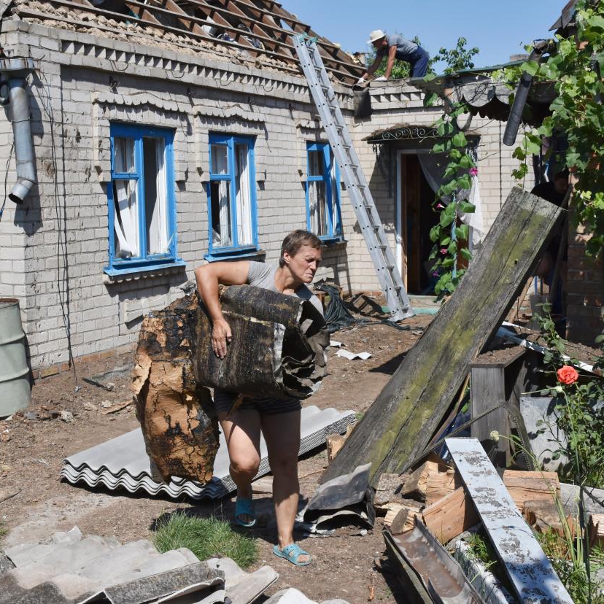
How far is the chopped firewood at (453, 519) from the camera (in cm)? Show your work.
Edge pixels: (427, 527), (470, 499)
Actual size ≈ 25.8 cm
Apparent size = √((470 - 427)² + (527 - 499)²) = 51 px
Focal length ≈ 840 px
Depth = focal length · actual size / apparent size = 840 · 25.8 / 51 = 424.9 cm
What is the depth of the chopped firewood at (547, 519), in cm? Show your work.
Edge pixels: (522, 512), (578, 523)
Actual size ≈ 27.7 cm
Apparent size = √((578 - 522)² + (523 - 512)²) = 57 px
Depth = focal length · actual size / apparent size = 840 · 27.7 / 57 = 408.2 cm
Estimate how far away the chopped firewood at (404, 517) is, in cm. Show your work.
Edge pixels: (383, 518), (421, 518)
Actual size ≈ 20.9 cm
Apparent size = 421 - 383 = 38 px
Depth = focal length · actual size / apparent size = 840 · 20.9 / 38 = 462.0 cm
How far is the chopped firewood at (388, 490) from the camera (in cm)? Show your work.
Edge pixels: (381, 474), (381, 506)
Actual size ≈ 19.2 cm
Apparent size = 506 - 474 = 32 px
Depth = focal length · actual size / apparent size = 840 · 19.2 / 32 = 504.0 cm
